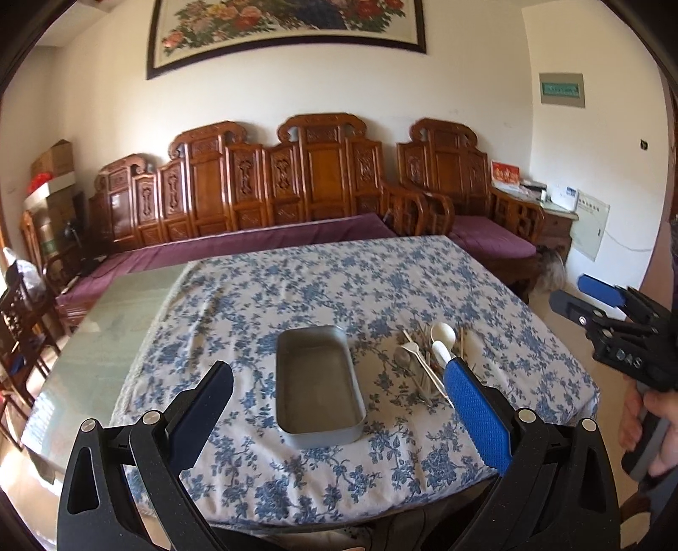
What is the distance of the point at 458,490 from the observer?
261mm

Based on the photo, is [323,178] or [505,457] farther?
[323,178]

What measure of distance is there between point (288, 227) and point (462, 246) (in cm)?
91.5

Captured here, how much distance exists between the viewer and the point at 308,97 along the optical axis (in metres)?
1.24

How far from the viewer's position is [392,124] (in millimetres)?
1376

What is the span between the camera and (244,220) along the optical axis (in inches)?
56.46

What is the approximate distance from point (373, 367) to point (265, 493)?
0.932ft

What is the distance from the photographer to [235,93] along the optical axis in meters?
1.15

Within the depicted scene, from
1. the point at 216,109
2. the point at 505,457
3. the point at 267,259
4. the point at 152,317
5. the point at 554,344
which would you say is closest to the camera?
the point at 505,457

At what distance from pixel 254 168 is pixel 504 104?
189.5 centimetres

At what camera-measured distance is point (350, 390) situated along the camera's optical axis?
0.41m

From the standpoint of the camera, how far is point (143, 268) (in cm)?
108.8

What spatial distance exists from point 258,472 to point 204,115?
173.0cm

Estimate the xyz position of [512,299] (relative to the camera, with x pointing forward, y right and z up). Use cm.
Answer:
(60.3, 48.1, -3.1)

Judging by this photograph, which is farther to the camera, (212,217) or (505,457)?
(212,217)

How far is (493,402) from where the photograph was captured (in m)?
0.08

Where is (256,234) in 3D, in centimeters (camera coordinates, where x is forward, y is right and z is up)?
(135.9, -45.2, 29.6)
